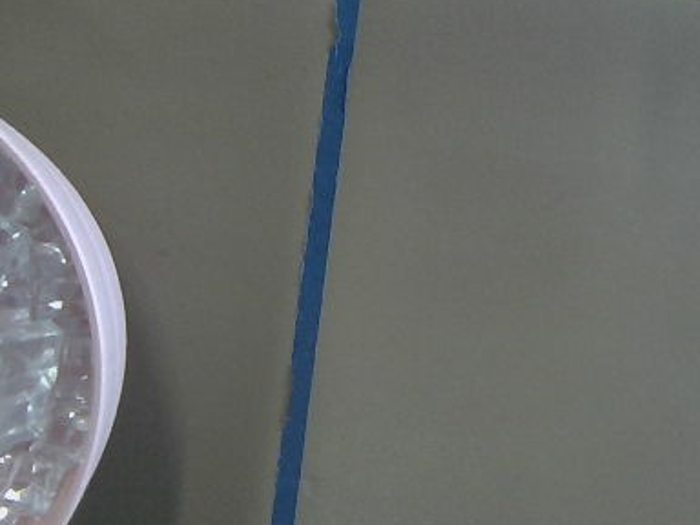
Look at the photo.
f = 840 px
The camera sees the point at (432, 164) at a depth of 0.346 m.
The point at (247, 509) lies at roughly 0.370 m from the camera.
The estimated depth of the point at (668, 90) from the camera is 0.332 m.
